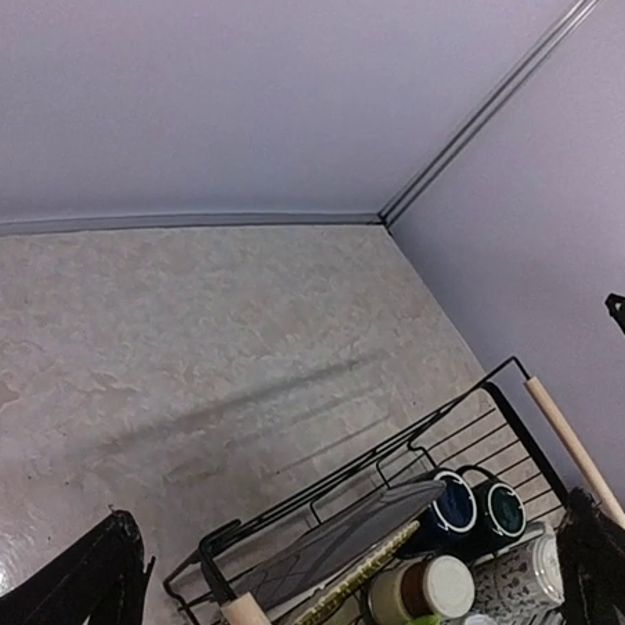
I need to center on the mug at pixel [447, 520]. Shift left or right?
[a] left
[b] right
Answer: [b]
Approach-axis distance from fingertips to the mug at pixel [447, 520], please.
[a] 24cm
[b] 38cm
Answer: [a]
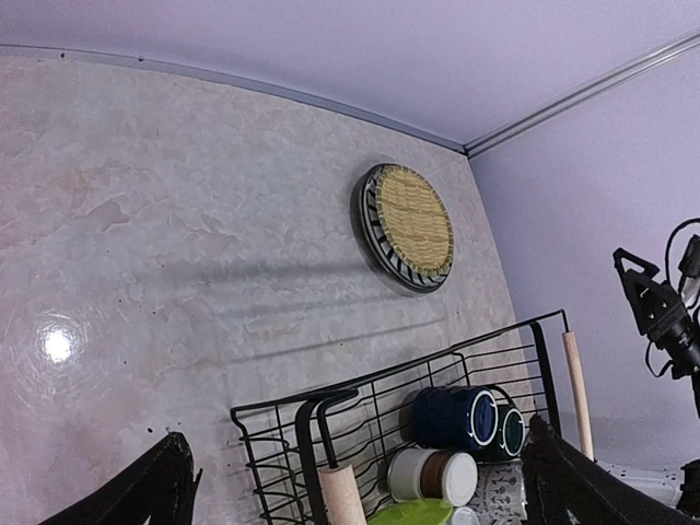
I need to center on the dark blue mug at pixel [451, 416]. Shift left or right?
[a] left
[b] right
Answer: [b]
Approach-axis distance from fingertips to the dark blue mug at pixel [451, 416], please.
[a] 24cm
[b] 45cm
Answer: [a]
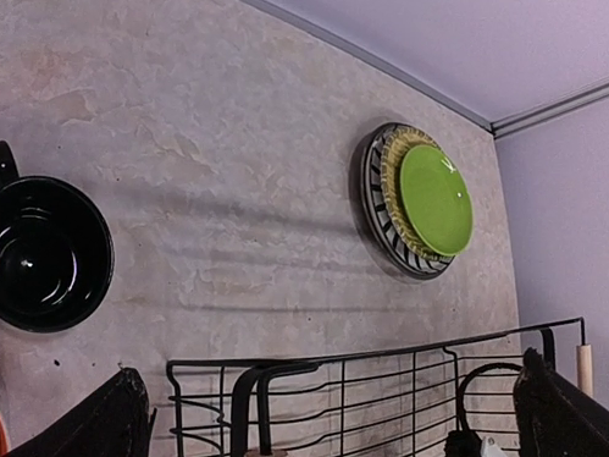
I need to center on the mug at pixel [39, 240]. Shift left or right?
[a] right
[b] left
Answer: [b]
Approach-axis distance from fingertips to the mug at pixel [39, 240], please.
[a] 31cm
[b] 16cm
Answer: [b]
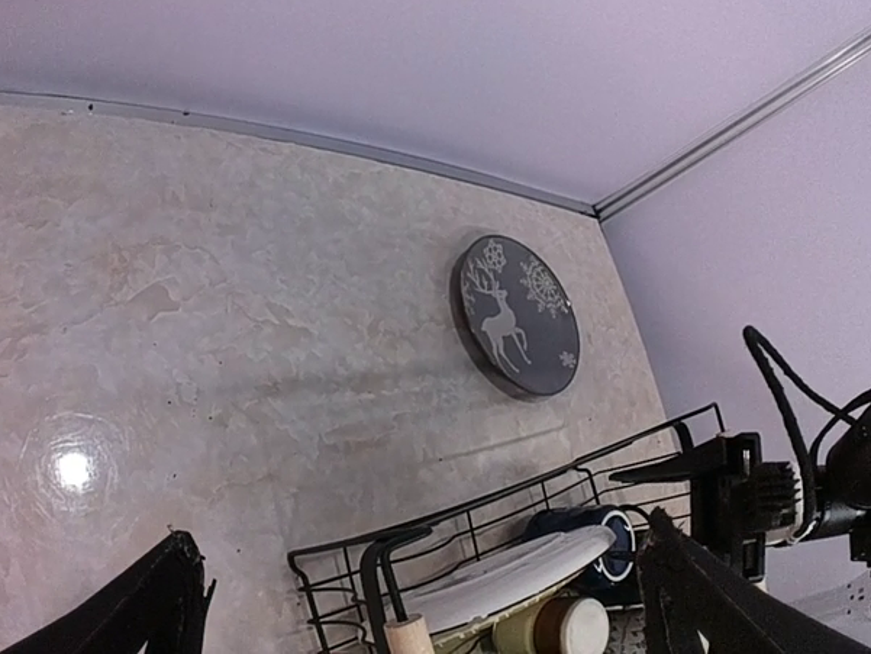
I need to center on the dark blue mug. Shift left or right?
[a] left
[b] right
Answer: [b]
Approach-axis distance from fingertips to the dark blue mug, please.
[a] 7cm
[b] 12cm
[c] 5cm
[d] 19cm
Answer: [d]
